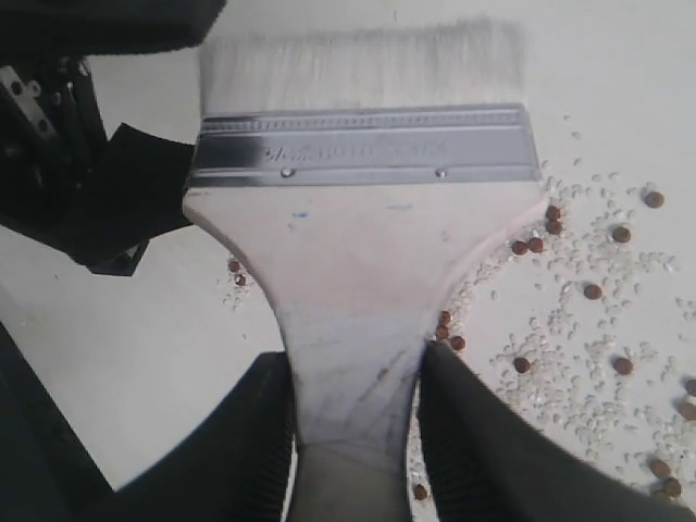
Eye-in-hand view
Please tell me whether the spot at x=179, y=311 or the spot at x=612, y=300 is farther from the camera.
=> The spot at x=179, y=311 is further away.
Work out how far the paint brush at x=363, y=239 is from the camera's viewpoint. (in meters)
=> About 0.111 m from the camera.
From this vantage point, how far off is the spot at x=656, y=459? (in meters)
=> Close to 0.248 m.
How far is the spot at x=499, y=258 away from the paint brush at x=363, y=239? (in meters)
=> I'd say 0.196 m.
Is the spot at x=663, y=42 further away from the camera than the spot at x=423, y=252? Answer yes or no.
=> yes
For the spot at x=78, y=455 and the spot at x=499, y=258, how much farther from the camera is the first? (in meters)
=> I'd say 0.168 m.
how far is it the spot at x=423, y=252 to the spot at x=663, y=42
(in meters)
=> Estimated: 0.222 m.
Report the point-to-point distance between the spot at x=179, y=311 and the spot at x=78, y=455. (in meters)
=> Estimated: 0.169 m.
